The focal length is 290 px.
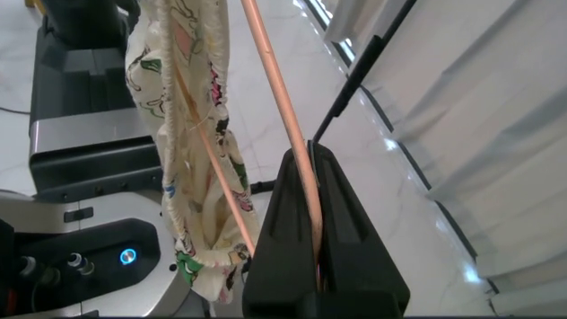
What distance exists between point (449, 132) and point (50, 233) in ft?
5.389

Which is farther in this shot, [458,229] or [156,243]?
[458,229]

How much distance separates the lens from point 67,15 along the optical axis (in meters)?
0.370

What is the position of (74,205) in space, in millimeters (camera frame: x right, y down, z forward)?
(-225, 49, 310)

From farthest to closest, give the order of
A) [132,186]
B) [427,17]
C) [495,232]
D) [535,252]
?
[427,17] > [495,232] > [535,252] > [132,186]

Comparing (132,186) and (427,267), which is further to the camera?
(427,267)

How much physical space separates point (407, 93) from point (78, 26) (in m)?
1.655

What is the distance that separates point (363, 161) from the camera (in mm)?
1594

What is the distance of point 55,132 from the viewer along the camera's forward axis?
33.8 cm

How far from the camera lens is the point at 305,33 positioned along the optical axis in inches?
86.87

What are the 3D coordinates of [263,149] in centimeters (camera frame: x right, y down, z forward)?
(-9.8, -4.7, 141.4)

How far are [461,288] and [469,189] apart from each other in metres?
0.465

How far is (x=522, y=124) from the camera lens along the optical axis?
119.4cm

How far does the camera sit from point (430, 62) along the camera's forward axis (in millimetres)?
1535

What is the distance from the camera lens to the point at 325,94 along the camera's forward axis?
183.0 centimetres

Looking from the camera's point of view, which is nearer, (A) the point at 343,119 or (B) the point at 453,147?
(B) the point at 453,147

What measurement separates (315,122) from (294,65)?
0.504 m

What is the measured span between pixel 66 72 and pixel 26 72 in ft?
3.822

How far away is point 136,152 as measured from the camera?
36.1 centimetres

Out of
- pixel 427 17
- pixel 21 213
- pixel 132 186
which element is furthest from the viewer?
pixel 427 17

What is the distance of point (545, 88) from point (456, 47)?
1.391ft

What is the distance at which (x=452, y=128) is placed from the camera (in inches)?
58.20

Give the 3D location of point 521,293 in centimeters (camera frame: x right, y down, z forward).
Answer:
(97.5, 54.7, 118.2)
